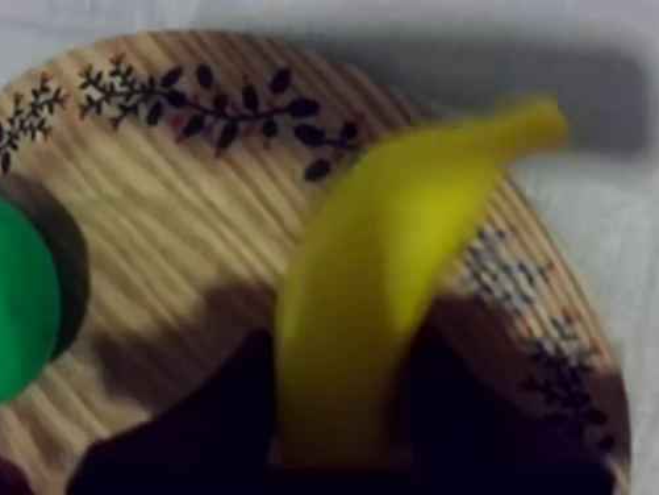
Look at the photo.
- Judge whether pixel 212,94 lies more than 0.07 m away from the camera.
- yes
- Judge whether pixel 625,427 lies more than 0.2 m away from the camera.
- no
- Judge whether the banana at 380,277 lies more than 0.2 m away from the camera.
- no
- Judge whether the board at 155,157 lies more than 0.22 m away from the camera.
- no
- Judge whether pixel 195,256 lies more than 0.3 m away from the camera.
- no
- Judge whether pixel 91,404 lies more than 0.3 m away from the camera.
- no
